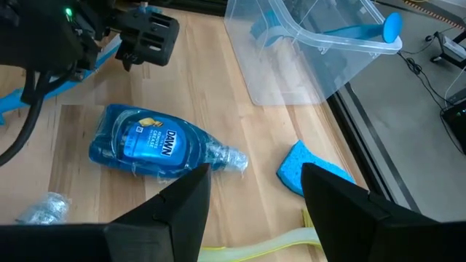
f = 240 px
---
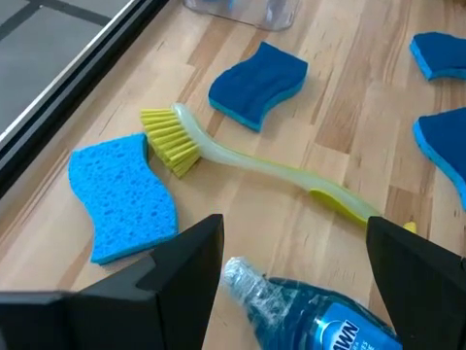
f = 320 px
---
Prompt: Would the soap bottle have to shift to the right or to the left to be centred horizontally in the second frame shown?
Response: Left.

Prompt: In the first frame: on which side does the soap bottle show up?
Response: Left.

